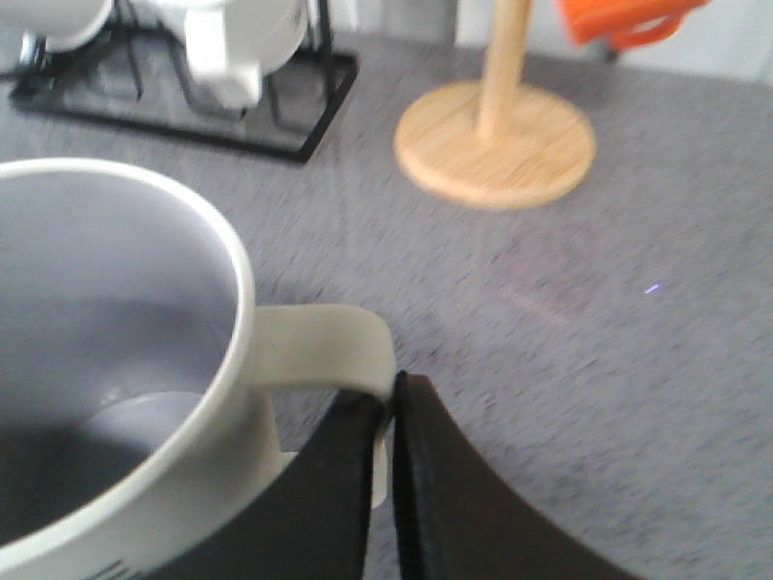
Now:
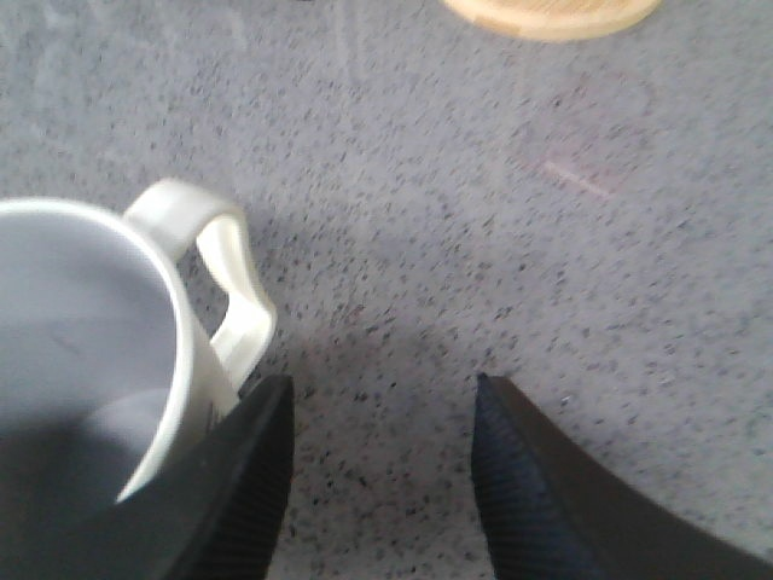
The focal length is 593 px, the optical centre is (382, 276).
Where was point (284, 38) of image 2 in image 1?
[279, 196]
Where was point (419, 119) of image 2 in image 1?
[382, 266]
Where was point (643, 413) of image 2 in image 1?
hidden
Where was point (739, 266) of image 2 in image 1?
[632, 400]
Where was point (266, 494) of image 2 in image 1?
on the gripper
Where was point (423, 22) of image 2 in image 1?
[391, 188]
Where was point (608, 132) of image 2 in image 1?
[533, 284]
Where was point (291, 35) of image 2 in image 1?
[285, 194]
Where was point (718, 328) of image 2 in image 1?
[611, 452]
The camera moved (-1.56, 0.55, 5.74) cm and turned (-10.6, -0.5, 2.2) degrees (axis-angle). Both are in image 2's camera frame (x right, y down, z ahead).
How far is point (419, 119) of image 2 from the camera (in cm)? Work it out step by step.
Match in image 1: (382, 266)
Lens distortion: small
With the camera's turn undone = (382, 266) rotated by (10.6, 0.5, -2.2) degrees = (385, 155)
Parallax in y = 155 - 119 = 36 px
Pixels from centre = 155 - 276 = -121 px
Depth = (focal length * move down - pixels from centre * move ahead) / parallax = (593 * 0.55 - (-121) * 5.74) / 36 = (326.15 - (-694.54)) / 36 = 1020.69 / 36 = 28.4 cm
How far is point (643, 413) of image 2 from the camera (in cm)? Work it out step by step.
Match in image 1: hidden, so can't triangulate
Estimated depth ~ 20.2 cm
